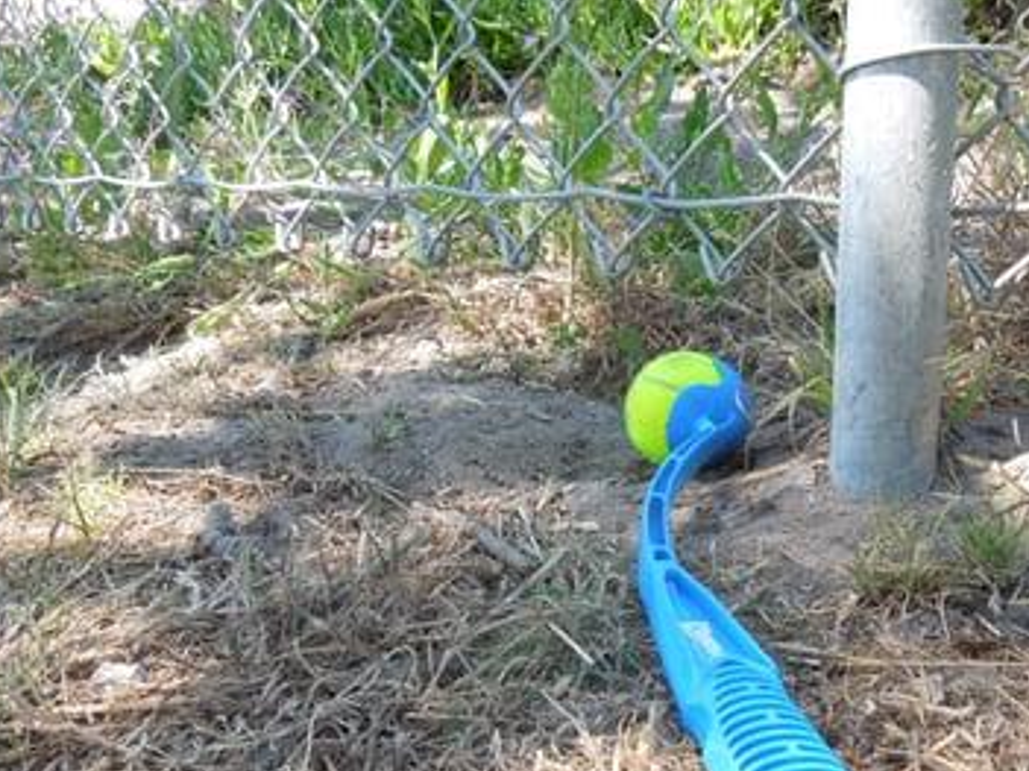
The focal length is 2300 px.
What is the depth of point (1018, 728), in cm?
99.6
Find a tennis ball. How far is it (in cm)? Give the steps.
Location: (684, 403)
Edges: (625, 417), (743, 385)
Size in the image = √((743 - 625)² + (417 - 385)²) = 122 px
Physical size ≈ 6.4 cm
Distance = focal length × physical size / size in the image = 2300 × 6.4 / 122 = 120.7 cm
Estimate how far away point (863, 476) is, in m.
1.133
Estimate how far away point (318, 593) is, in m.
1.125
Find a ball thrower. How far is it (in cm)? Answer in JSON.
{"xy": [760, 716], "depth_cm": 96.2}
